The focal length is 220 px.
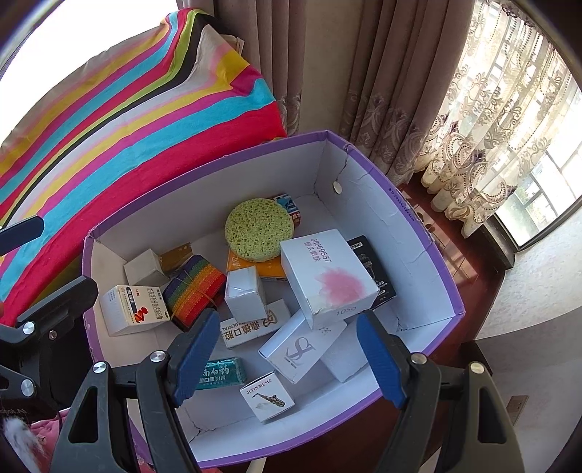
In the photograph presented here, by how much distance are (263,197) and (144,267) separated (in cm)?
18.0

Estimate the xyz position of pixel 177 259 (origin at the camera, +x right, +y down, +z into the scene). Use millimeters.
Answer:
(-144, 13, 263)

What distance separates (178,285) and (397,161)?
90.7 centimetres

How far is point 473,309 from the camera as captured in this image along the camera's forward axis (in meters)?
0.788

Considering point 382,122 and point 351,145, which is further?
point 382,122

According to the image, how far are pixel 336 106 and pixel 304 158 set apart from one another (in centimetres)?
72.2

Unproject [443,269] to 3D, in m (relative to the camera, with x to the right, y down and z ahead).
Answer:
(0.150, 0.019, 0.179)

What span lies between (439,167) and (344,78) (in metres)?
0.550

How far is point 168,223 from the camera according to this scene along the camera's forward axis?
0.773 ft

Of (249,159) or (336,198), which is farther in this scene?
(336,198)

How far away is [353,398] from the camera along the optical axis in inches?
6.05

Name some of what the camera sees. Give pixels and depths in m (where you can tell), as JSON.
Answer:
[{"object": "purple cardboard box", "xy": [378, 179], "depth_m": 0.223}, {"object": "saxophone-print carton", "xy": [267, 396], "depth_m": 0.193}, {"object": "round green sponge", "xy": [259, 233], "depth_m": 0.258}, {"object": "teal toothpaste carton", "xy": [218, 374], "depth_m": 0.206}, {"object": "lace-curtained window", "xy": [509, 108]}]

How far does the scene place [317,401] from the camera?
0.199 meters

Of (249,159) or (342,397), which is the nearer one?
(342,397)

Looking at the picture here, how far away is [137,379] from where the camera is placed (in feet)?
0.175

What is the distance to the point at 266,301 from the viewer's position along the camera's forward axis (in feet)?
0.840

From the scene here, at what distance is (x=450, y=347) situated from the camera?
28.95 inches

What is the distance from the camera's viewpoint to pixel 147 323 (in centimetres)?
18.7
